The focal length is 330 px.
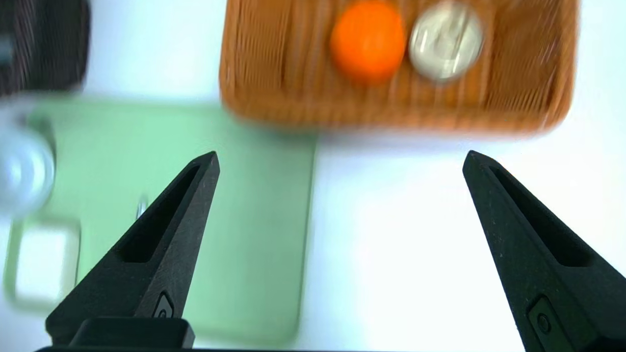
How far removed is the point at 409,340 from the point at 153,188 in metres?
0.34

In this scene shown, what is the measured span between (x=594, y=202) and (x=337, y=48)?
0.31m

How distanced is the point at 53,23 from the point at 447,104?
43.7 cm

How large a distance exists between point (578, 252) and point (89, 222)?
0.47 meters

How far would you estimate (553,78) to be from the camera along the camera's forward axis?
10.47 inches

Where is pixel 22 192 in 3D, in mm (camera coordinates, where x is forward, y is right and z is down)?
(385, -341, 19)

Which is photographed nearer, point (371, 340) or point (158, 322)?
point (158, 322)

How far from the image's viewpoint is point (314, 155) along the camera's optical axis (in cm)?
38.5

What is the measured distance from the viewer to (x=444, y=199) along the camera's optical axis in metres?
0.36

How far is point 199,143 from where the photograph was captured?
0.40 meters

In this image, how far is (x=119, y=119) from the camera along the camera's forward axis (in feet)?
1.35

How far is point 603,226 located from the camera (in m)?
0.34

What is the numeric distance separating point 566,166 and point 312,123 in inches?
10.84

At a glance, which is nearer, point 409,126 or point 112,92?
point 409,126

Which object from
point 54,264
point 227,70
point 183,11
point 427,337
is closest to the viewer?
point 227,70

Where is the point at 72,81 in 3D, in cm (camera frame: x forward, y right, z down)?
(41.3, -30.3, -11.9)

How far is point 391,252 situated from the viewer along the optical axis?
0.36 m

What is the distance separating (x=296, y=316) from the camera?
1.182ft

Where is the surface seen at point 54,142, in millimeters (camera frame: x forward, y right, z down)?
(420, -331, -43)

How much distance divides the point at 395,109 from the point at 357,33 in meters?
0.08

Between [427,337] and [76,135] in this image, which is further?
[76,135]

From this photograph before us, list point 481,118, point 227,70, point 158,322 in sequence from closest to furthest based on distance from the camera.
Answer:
point 158,322 < point 481,118 < point 227,70

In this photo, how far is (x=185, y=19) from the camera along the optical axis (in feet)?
1.43
